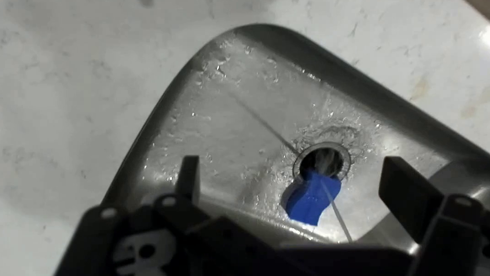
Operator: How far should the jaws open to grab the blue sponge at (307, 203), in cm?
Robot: 7
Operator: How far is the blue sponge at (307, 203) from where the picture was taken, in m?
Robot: 0.68
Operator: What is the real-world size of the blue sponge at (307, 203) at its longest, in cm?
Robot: 11
